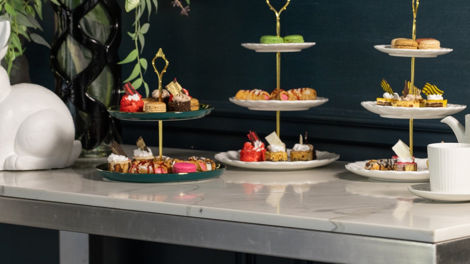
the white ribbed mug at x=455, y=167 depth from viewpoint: 2.22 m
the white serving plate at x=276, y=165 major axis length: 0.26 m
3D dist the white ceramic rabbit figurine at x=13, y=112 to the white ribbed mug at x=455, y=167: 0.92 m
